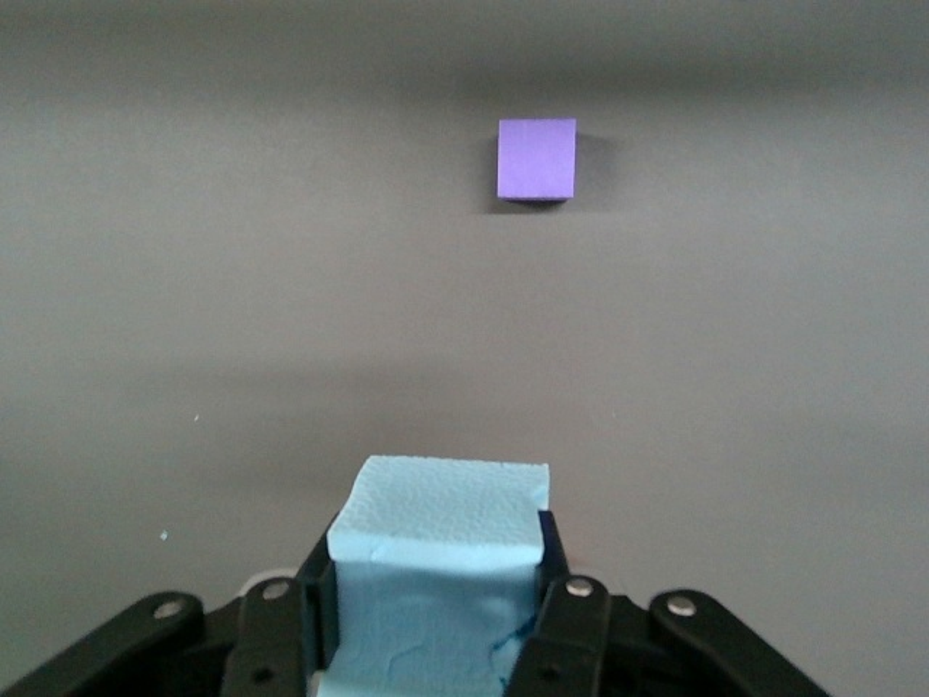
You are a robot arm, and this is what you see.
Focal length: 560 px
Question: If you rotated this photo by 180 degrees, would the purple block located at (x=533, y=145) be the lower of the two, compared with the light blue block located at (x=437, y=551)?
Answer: yes

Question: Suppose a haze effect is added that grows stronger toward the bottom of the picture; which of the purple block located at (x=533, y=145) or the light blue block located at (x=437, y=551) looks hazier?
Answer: the light blue block

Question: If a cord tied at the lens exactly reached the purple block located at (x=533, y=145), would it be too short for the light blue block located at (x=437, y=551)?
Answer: no

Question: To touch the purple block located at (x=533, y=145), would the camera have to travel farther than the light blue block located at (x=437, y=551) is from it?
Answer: yes

